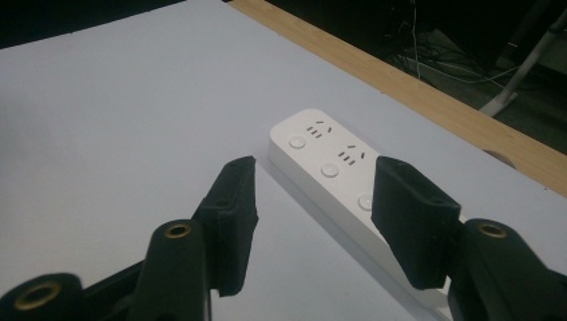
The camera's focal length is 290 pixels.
Judging from the image, how far is point (131, 98) from point (288, 80)? In inches, please. 7.6 inches
Judging from the image, how far is point (56, 31) from point (111, 293)? In inches, please. 21.9 inches
Judging from the image, how far is point (330, 300) from point (306, 181)? In inches, please. 3.7 inches
Quick one: depth of point (471, 178)? In inches, please. 11.5 inches
